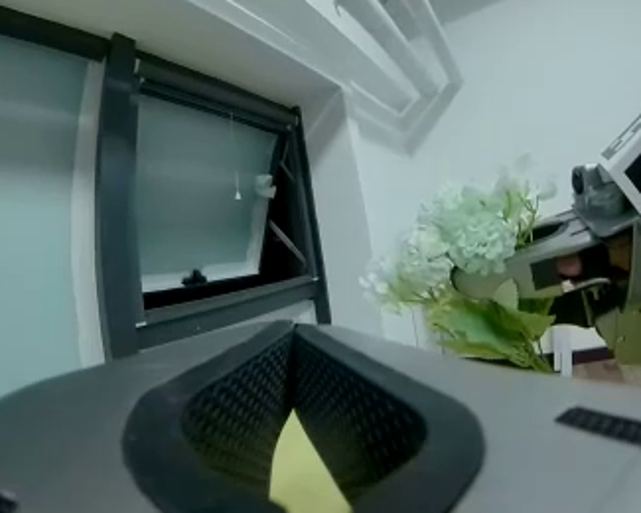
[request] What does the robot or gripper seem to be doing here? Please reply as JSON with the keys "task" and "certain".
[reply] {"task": "possibly handling or arranging flowers, with a bunch of them near a gripper-like device", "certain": false}
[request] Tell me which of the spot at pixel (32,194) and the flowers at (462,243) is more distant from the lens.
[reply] The spot at pixel (32,194).
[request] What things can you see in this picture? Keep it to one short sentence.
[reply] I can see a dark-framed window, a bunch of pale flowers with green leaves, a white wall with molding, and gripper parts.
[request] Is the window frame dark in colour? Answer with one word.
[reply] Yes
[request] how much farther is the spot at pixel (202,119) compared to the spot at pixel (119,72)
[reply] Approximately 42.9cm.
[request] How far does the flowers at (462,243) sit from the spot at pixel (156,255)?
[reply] Approximately 112.3cm.
